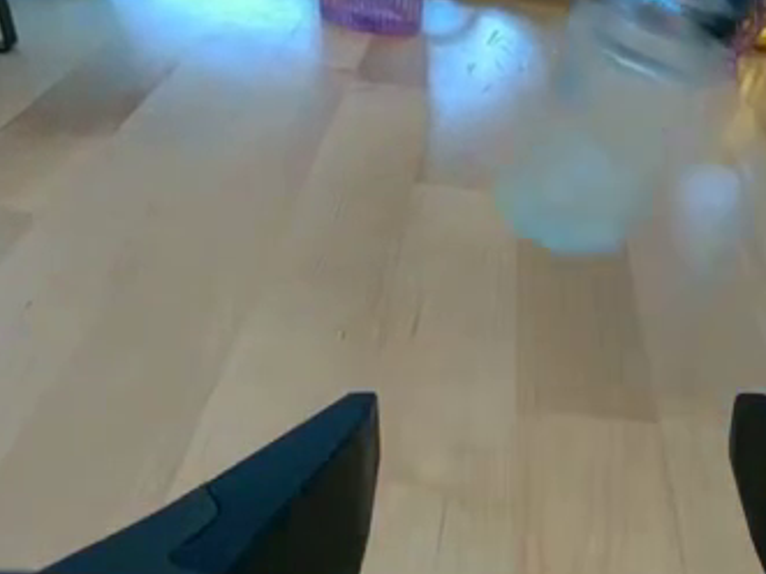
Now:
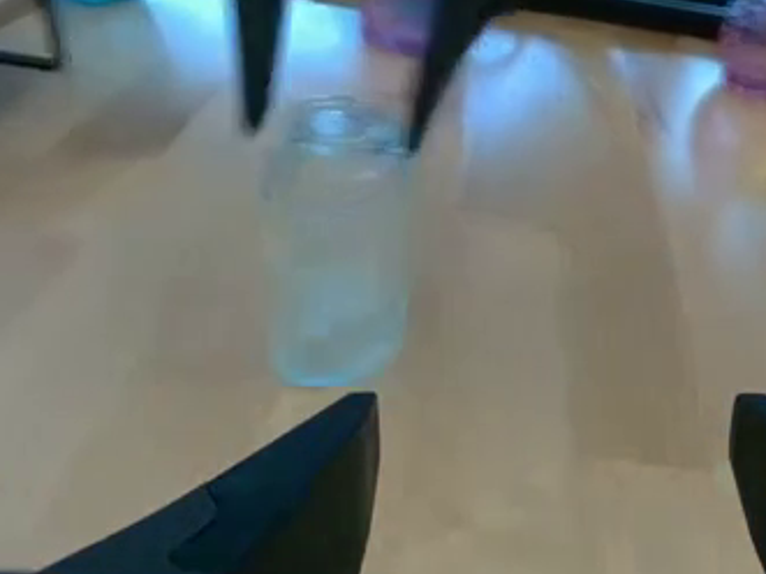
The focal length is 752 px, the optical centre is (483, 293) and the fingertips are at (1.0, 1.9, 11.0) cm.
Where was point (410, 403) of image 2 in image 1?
[362, 365]
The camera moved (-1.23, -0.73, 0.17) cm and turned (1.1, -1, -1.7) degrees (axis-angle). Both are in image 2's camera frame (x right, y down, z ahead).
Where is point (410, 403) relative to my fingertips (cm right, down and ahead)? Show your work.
Match in image 1: (362, 365)
Lens distortion: small
Without the rotation = (362, 365) rotated by (-1.1, 1, 1.7) degrees = (373, 376)
Parallax in x = 373 − 410 = -37 px
Pixels from centre = 373 − 483 = -110 px
Depth = (focal length × move right − pixels from centre × move ahead) / parallax = (752 × (-1.23) − (-110) × 0.17) / (-37) = (-924.96 − (-18.7)) / (-37) = -906.26 / (-37) = 24.5 cm
Right of the camera = (x − centre x) × depth / focal length = (410 − 483) × 24.5 / 752 = -2.4 cm
Down from the camera = (y − centre y) × depth / focal length = (403 − 293) × 24.5 / 752 = 3.6 cm
Offset = (right, down, depth) − fingertips = (-2.4, 3.6, 24.5) − (1.0, 1.9, 11.0) = (-3.4, 1.7, 13.5) cm
Is that point where the fingertips would close? no
